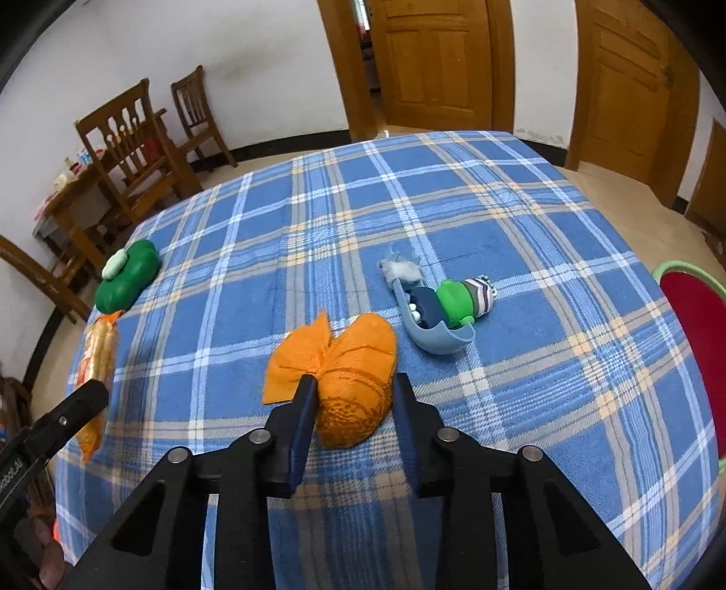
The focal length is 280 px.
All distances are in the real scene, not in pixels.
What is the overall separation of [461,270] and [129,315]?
0.28m

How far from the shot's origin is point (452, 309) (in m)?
0.13

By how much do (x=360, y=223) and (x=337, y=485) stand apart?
16.9 centimetres

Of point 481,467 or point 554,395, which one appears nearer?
point 481,467

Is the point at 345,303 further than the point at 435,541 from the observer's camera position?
Yes

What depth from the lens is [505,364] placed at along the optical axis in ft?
0.40

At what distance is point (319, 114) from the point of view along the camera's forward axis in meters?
1.43

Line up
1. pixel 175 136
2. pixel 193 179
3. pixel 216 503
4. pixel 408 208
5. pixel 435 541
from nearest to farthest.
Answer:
pixel 435 541, pixel 216 503, pixel 408 208, pixel 193 179, pixel 175 136

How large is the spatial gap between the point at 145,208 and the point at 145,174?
156 mm

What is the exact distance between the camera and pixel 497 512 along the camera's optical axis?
84 millimetres

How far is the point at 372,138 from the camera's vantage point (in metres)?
1.60

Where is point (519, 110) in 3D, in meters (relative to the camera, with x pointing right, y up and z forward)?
(0.860, 1.060, 1.008)

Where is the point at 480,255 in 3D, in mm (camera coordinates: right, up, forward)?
(78, 35, 162)

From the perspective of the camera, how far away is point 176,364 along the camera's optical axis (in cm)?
15.9

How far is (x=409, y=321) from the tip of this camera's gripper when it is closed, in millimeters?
39

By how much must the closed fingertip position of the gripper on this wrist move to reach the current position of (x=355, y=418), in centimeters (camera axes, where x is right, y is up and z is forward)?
(-0.1, -0.6, -2.3)

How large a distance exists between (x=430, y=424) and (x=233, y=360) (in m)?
0.12

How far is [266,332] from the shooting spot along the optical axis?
0.16m

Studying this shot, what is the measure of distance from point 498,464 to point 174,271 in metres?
0.28

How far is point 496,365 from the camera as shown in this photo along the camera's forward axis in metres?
0.12

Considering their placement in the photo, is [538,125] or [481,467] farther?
[538,125]

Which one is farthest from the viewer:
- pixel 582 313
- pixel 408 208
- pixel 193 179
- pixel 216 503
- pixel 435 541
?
pixel 193 179

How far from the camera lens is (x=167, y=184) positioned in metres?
1.03

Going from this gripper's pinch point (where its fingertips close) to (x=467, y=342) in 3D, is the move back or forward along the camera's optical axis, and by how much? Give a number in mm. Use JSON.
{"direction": "back", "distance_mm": 19}

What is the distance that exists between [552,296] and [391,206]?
134 millimetres

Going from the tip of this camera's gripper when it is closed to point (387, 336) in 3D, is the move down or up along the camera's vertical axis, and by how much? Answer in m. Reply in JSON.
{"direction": "up", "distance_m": 0.025}

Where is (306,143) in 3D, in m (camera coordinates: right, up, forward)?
(-0.336, 1.125, 1.630)
